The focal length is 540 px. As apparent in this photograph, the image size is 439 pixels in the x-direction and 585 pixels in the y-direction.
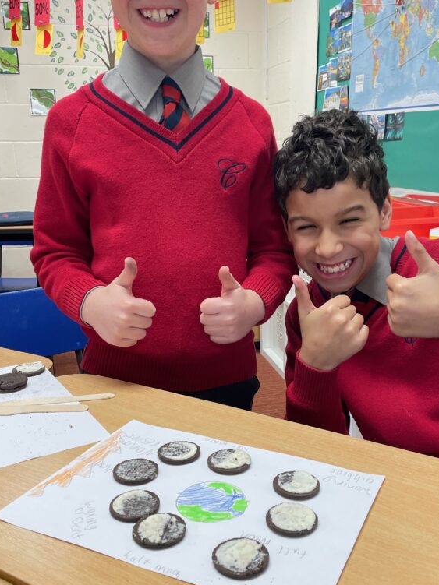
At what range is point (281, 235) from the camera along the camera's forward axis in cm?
112

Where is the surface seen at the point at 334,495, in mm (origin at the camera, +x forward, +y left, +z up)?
(619, -135, -239)

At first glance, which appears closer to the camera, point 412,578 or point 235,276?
point 412,578

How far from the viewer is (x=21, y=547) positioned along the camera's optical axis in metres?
0.57

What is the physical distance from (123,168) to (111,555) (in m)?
0.66

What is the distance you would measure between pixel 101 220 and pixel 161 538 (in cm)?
62

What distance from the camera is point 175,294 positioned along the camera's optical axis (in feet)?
3.20

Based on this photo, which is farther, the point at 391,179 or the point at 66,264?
the point at 391,179

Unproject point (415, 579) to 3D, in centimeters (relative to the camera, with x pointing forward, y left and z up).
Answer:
(50, -19, -27)

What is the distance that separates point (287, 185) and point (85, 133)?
1.25 feet

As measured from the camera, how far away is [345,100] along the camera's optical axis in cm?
263

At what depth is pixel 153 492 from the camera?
629 mm

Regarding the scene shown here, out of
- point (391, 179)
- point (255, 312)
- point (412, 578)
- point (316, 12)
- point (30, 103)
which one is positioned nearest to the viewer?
point (412, 578)

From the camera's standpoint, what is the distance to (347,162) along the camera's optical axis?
97cm

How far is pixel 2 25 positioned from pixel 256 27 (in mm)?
1655

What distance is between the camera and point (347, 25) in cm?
255

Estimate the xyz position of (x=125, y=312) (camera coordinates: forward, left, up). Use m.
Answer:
(0.87, 0.15, -0.03)

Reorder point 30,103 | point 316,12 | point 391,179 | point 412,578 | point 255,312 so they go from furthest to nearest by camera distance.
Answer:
1. point 30,103
2. point 316,12
3. point 391,179
4. point 255,312
5. point 412,578

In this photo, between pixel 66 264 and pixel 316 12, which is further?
pixel 316 12

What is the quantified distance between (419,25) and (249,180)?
1398 mm

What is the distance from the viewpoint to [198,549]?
21.5 inches

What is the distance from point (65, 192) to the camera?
40.5 inches

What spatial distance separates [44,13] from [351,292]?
9.37ft
